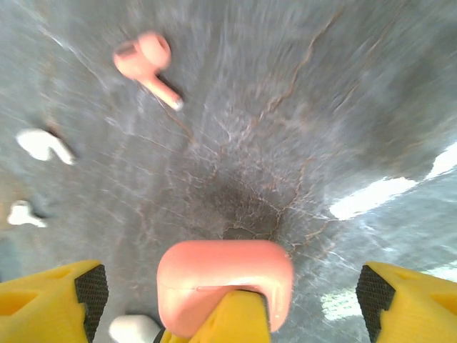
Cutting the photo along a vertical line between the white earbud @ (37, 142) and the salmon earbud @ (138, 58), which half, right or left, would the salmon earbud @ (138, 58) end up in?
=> right
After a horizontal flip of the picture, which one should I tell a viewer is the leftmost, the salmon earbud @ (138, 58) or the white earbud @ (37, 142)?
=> the salmon earbud
